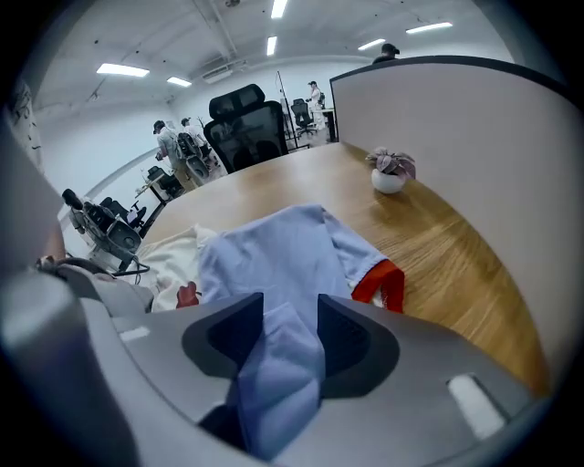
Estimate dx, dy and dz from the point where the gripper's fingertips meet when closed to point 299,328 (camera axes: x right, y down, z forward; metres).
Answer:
(0.015, 0.041, 0.006)

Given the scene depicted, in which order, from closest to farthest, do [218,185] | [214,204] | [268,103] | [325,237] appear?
[325,237], [214,204], [218,185], [268,103]

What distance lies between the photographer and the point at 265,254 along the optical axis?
0.175 metres

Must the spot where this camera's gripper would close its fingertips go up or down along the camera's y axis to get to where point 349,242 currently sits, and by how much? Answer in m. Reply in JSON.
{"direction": "up", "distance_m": 0.035}

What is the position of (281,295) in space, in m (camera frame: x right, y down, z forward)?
(-0.011, 0.072, 0.137)

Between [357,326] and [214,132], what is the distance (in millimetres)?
1072

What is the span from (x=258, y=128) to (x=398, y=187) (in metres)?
0.909

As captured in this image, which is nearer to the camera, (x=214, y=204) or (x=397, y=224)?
(x=397, y=224)

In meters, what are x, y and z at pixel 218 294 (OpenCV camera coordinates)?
(-0.091, 0.082, 0.151)

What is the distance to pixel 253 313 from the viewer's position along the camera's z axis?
3.30 inches

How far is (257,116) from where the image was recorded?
73.5 cm

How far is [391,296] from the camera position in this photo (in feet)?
0.374

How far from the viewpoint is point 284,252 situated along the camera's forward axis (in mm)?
173

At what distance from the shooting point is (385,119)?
0.247m

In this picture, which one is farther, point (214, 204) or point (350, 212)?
point (214, 204)

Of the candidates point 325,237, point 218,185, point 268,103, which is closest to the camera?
point 325,237

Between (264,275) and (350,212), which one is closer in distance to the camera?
(264,275)

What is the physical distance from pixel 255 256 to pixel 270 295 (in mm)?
55

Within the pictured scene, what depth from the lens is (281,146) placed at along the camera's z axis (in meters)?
0.864

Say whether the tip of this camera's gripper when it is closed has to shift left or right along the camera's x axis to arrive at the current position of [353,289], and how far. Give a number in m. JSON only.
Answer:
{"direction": "right", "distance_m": 0.070}

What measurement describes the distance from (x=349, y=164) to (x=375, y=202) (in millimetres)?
171

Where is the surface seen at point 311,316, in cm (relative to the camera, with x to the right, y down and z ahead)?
(1.9, 8.5, 11.8)

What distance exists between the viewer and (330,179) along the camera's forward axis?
0.990 ft

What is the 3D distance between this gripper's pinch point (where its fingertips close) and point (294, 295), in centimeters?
3.5

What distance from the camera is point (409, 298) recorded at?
4.41 inches

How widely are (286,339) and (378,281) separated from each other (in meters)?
0.104

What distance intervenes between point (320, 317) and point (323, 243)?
9.5 centimetres
